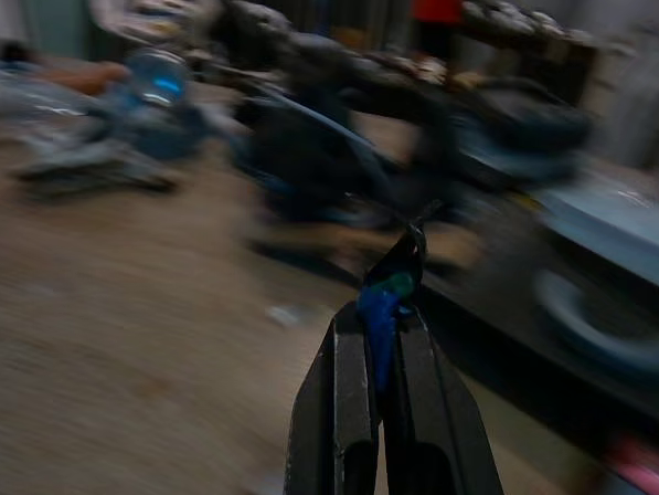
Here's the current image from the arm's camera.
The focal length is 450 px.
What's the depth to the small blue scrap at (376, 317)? 0.089 meters
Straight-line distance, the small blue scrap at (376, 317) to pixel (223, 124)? 0.458 meters
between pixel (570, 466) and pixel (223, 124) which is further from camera pixel (223, 124)
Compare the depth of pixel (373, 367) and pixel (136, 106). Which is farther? pixel (136, 106)
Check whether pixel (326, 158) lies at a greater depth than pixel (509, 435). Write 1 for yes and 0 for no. 1
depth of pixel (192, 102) 0.490 meters
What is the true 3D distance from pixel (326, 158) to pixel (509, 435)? 0.210 meters
